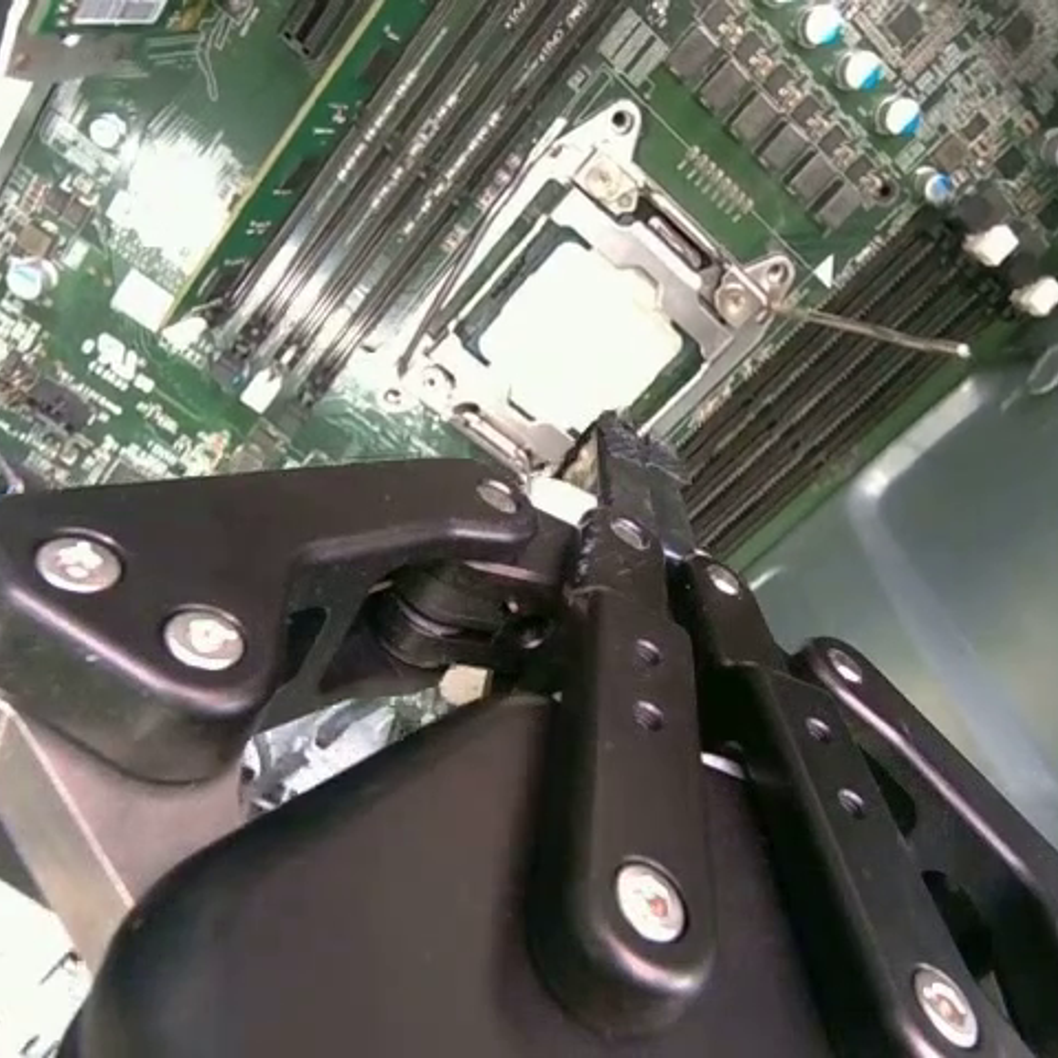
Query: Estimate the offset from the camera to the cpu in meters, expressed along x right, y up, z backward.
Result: [0.003, 0.048, -0.230]
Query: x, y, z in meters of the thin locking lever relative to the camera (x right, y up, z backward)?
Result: [0.087, 0.052, -0.234]
